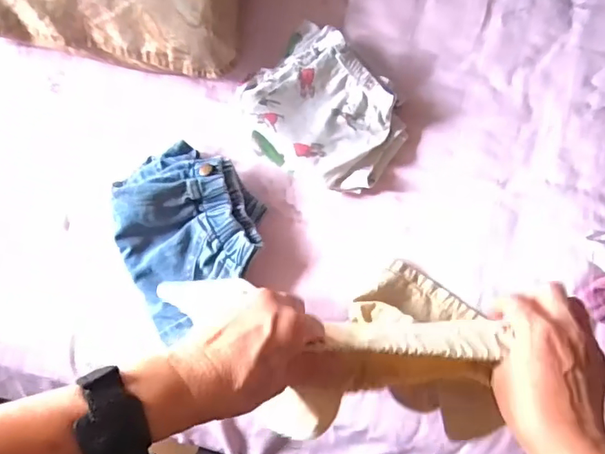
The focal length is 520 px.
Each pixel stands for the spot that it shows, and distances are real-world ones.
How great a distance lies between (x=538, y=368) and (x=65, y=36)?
0.61 metres

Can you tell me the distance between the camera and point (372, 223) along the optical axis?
63.7 centimetres

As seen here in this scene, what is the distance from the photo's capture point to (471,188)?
0.62 m

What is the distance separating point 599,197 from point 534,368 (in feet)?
1.15

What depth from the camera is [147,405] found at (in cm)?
29.5

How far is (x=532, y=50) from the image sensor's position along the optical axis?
0.64 metres

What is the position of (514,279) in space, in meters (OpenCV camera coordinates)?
(0.252, 0.063, 0.616)

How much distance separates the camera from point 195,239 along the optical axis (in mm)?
616

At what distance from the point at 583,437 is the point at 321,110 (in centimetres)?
42.8

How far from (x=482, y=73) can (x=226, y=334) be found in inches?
19.37

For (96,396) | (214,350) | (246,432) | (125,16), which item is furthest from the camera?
(246,432)

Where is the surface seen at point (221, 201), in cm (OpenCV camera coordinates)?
(-9.6, -3.0, 61.0)

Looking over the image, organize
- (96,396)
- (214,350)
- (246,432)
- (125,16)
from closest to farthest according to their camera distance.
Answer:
1. (96,396)
2. (214,350)
3. (125,16)
4. (246,432)

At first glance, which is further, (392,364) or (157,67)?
(157,67)

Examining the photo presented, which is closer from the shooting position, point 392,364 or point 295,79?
point 392,364

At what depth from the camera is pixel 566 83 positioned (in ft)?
2.09

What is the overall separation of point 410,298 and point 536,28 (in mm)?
371

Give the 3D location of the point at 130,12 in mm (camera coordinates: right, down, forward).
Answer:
(-198, -246, 593)

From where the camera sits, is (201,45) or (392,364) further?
(201,45)

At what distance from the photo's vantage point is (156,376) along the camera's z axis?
0.31m

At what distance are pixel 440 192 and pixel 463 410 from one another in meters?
0.28

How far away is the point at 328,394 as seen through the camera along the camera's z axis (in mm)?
381

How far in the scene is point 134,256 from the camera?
0.62m
